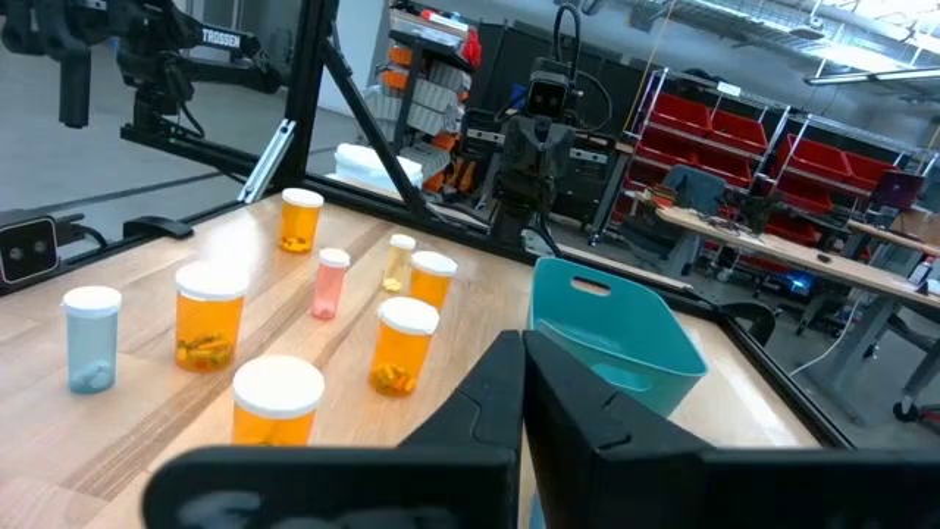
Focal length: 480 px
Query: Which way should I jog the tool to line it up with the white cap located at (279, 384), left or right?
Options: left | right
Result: left
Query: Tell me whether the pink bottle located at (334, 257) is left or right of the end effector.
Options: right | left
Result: left
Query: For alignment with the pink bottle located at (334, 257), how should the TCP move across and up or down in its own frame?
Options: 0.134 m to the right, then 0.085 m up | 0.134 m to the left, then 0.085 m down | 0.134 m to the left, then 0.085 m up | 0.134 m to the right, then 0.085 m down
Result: 0.134 m to the left, then 0.085 m down
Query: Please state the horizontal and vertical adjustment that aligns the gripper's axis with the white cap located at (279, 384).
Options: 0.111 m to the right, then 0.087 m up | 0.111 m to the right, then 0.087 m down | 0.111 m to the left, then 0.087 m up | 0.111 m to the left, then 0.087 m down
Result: 0.111 m to the left, then 0.087 m down
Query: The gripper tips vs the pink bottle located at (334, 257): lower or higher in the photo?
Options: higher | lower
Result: lower
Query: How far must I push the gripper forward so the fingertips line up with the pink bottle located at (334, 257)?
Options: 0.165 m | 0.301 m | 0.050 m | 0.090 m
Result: 0.301 m
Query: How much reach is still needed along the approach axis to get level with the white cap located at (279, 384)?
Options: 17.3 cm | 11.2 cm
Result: 11.2 cm
